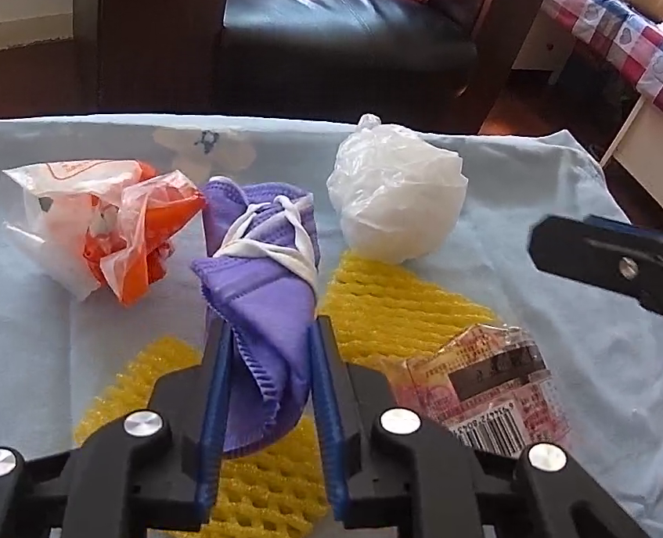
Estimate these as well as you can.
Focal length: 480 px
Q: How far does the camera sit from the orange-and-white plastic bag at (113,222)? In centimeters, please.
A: Looks like 15.0 cm.
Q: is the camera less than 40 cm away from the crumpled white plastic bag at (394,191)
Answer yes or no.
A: Yes.
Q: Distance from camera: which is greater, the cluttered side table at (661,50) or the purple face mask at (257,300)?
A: That would be the cluttered side table.
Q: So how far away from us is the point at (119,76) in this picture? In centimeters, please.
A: The depth is 60.8 cm.
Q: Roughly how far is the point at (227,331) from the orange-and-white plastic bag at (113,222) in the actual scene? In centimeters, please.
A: Roughly 6.6 cm.
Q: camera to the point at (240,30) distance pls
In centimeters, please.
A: Roughly 64.7 cm from the viewpoint.
